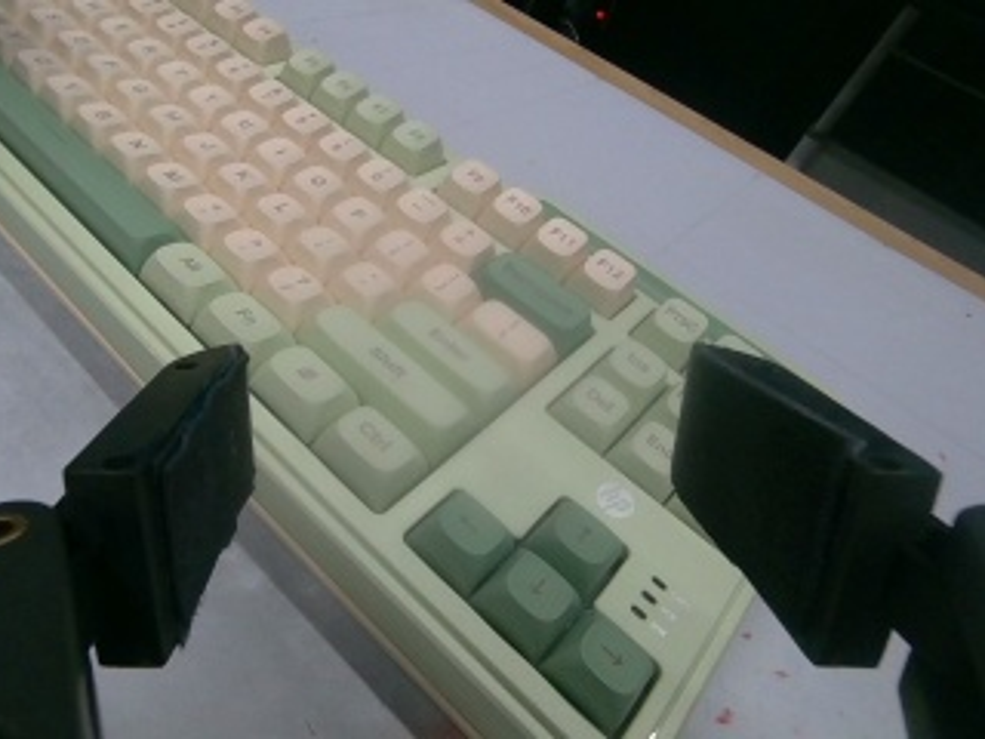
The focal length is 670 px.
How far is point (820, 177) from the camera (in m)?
1.45
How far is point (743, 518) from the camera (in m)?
0.09
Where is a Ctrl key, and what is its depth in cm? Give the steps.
Pixel: (364, 448)
Edge pixels: (338, 423), (405, 490)
Apparent span = sqrt((405 - 338)^2 + (490 - 423)^2) = 95 px
True span: about 2.2 cm
Distance = focal length * true span / apparent span = 670 * 2.2 / 95 = 15.5 cm
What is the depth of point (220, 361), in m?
0.09
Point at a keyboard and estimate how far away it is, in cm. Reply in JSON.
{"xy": [238, 207], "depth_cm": 20.3}
